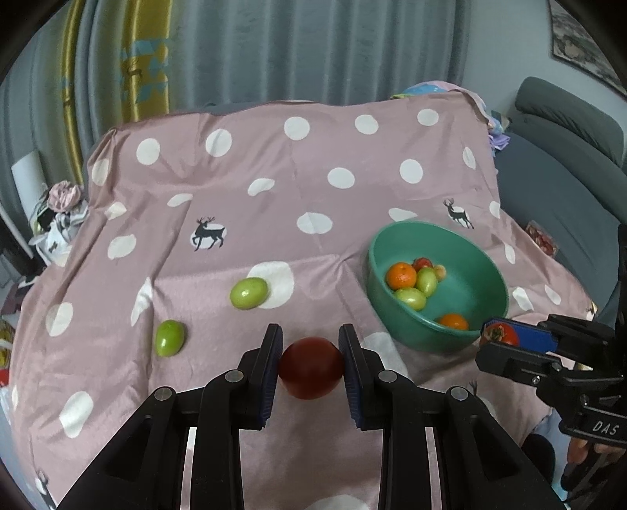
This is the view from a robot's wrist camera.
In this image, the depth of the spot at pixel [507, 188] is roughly 553 mm.
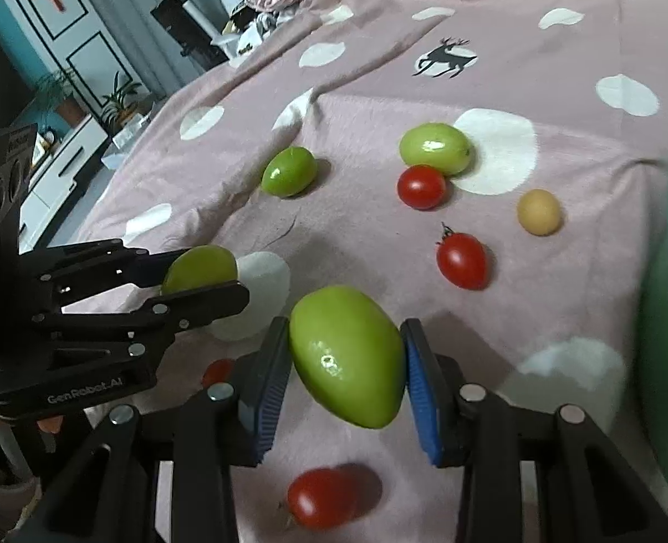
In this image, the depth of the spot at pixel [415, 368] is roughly 95 mm.
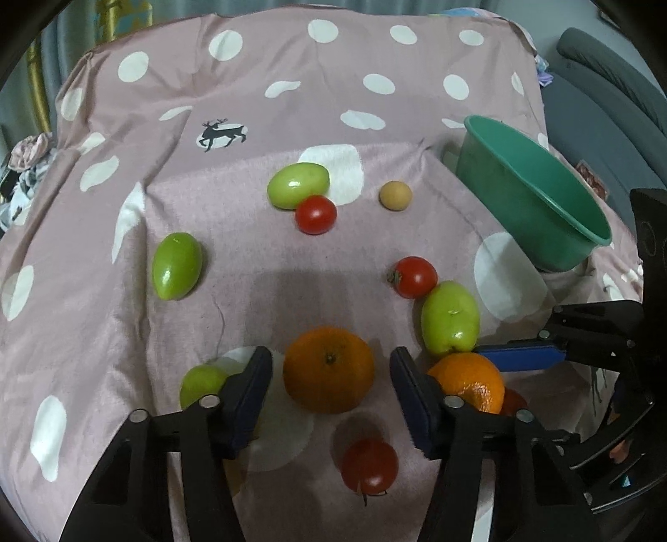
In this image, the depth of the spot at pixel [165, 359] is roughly 123 mm.
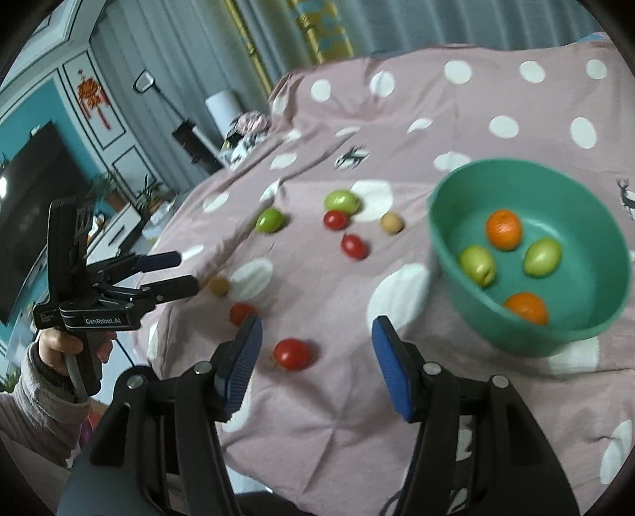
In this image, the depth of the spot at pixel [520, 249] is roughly 196 mm.
